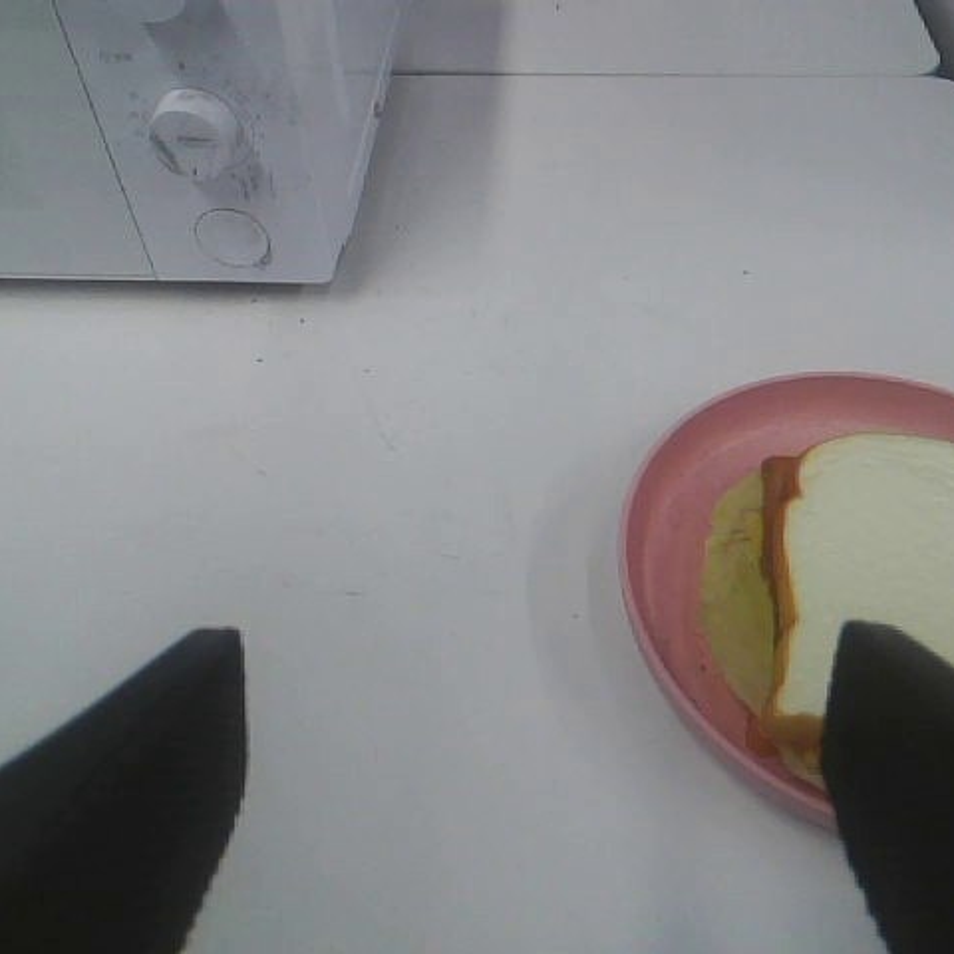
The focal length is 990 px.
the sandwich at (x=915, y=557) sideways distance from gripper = 0.143 m right
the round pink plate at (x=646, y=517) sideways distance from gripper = 0.052 m right
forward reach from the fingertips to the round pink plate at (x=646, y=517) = 0.272 m
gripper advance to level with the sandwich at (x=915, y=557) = 0.219 m
